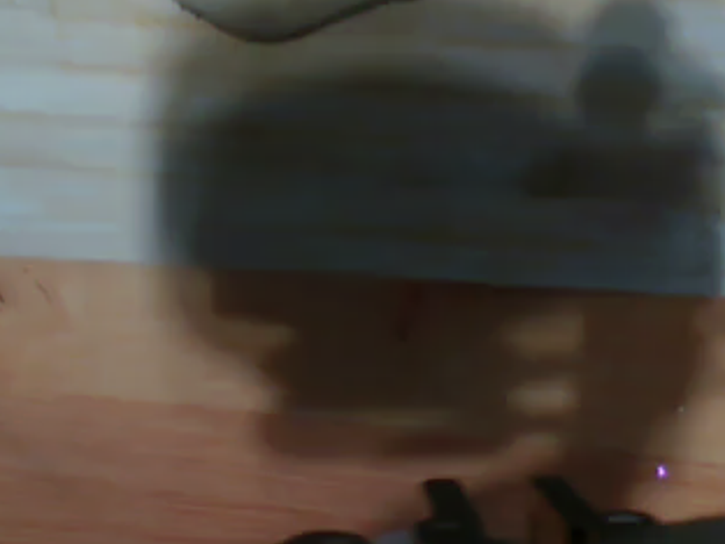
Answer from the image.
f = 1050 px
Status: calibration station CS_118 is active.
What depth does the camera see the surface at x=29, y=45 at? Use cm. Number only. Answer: 37.1
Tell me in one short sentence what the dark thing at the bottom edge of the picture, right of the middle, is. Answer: It looks like the black jaws of the gripper.
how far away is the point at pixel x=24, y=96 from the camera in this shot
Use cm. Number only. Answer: 37.7
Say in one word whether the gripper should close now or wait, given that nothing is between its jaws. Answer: Wait
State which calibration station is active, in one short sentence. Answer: The active calibration station is CS_118.
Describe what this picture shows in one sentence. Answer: A blurry close view shows a large dark shadow falling across a pale surface and a reddish-brown wood-like surface, with part of a black gripper at the bottom.
